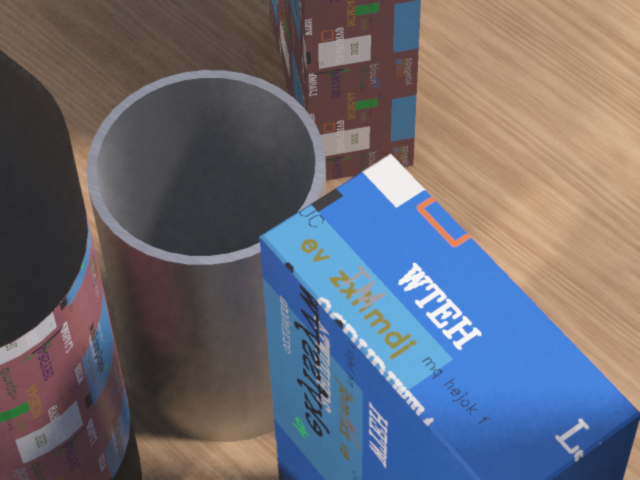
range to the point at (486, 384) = 17 inches
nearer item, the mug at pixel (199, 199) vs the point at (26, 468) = The point at (26, 468)
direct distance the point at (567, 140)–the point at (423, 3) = 3 inches
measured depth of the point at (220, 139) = 23 inches
